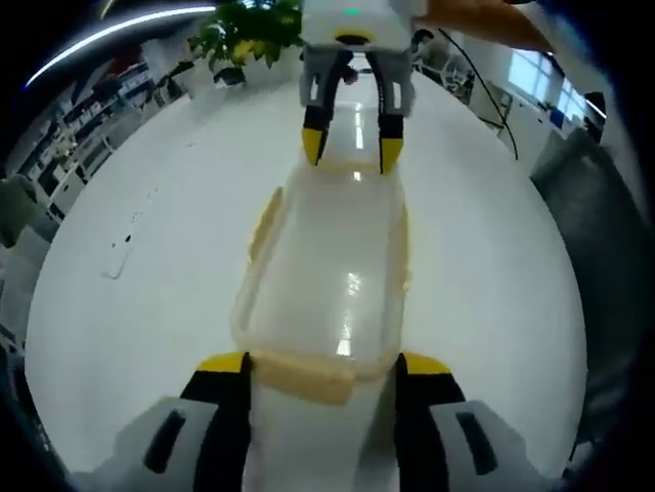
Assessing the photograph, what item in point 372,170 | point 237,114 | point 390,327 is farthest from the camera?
point 237,114

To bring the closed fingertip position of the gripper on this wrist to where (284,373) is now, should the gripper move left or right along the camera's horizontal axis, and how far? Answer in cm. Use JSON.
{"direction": "left", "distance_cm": 2.0}

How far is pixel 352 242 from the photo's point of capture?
0.167m

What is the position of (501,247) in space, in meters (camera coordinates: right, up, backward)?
(0.174, 0.007, -0.158)

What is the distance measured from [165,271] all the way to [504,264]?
0.318 m

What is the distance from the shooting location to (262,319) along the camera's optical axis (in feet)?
0.455

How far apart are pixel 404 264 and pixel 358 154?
15.1cm

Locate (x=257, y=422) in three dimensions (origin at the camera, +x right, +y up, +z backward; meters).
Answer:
(-0.042, -0.107, -0.102)

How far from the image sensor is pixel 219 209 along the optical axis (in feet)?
0.649

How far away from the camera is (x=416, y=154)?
0.236 metres

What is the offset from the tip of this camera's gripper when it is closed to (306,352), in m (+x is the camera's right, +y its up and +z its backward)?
(-0.009, -0.011, -0.002)

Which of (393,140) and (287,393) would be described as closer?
(287,393)

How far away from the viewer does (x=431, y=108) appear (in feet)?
1.121

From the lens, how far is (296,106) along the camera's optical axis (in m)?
0.340

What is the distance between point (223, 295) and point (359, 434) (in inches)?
5.35

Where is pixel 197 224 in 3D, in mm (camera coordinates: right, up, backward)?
(-128, 29, -190)

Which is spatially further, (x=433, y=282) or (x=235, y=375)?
(x=433, y=282)

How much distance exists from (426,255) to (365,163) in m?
0.125

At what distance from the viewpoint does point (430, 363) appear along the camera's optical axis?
9.1 centimetres

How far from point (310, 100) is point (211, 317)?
19.8 cm

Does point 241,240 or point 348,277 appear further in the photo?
point 241,240

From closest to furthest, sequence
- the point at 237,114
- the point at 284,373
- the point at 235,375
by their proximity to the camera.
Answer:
1. the point at 235,375
2. the point at 284,373
3. the point at 237,114

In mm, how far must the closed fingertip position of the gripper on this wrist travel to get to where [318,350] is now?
10

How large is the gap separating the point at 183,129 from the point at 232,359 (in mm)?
520

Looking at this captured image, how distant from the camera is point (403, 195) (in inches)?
7.67

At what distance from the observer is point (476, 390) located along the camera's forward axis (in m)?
0.100

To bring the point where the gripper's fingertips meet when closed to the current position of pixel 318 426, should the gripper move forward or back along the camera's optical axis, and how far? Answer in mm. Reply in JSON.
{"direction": "back", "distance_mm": 24}
